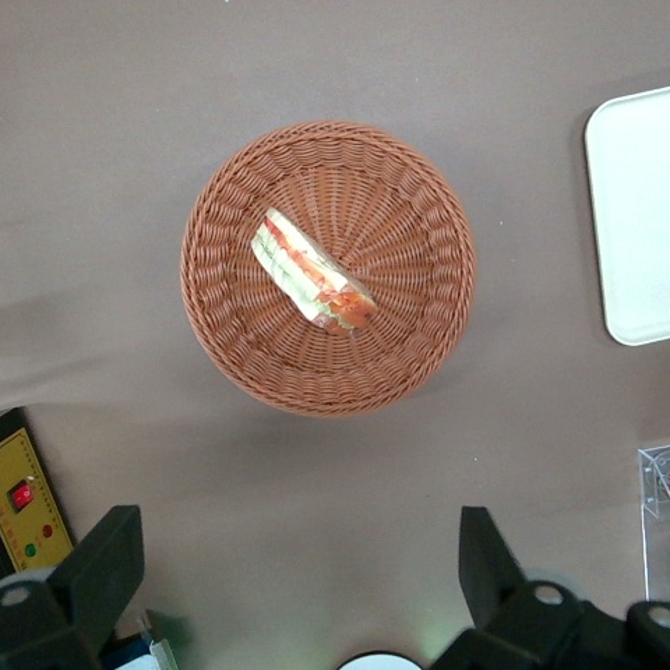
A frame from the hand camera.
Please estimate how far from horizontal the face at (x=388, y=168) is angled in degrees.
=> About 60°.
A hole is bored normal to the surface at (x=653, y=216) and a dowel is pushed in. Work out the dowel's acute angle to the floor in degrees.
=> About 90°.
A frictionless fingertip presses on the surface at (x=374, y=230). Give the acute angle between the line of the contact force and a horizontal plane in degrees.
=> About 90°.
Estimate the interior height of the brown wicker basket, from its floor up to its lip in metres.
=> About 0.045 metres.
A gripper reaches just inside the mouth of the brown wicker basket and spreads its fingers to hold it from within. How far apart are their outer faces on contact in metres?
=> About 0.273 metres.
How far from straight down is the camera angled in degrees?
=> About 12°.
